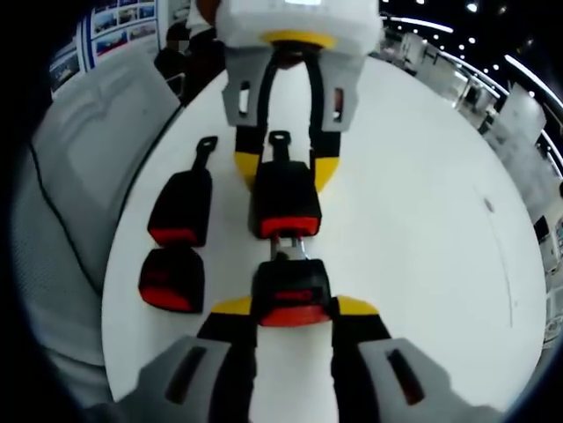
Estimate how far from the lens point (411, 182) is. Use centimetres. 21.1 cm
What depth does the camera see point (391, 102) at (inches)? 14.8 in
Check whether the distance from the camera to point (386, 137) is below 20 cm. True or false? False
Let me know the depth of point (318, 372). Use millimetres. 104 mm
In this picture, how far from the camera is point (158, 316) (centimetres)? 11.4 cm
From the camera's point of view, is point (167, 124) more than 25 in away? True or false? False
